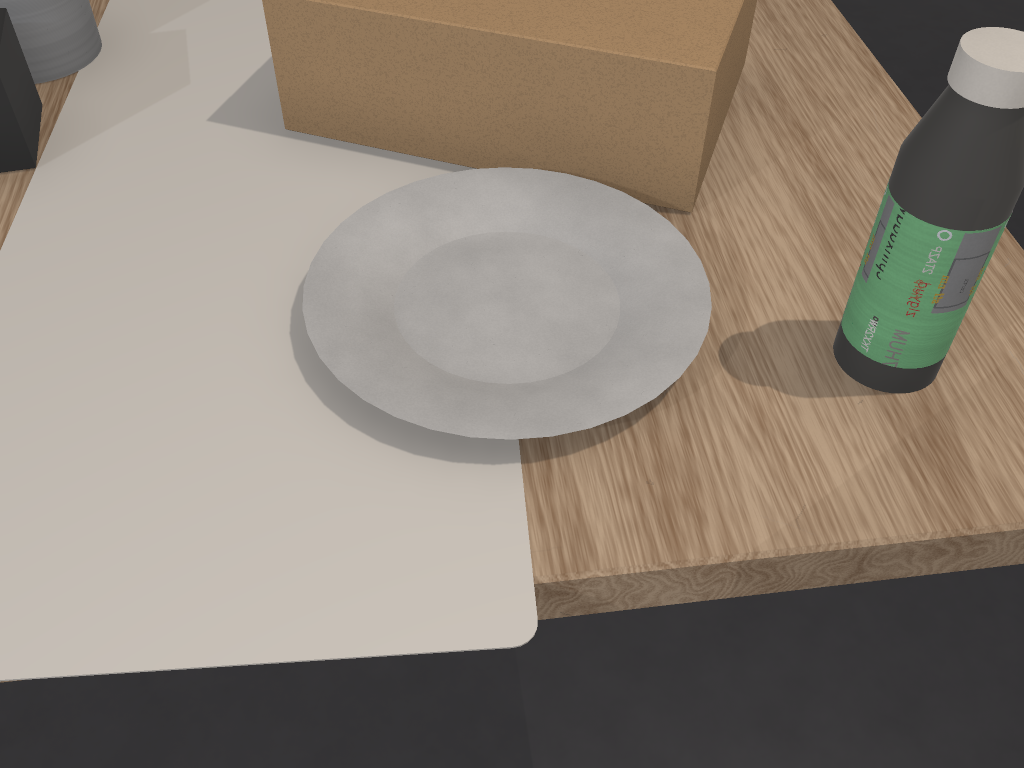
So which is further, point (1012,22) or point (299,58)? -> point (1012,22)
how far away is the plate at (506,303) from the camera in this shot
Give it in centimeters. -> 44.2
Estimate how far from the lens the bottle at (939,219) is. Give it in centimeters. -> 35.1
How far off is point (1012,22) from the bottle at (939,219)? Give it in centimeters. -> 230.9
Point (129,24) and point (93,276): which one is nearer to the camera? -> point (93,276)
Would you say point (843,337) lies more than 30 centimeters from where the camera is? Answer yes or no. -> yes
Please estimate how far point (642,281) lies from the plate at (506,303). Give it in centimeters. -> 6.2
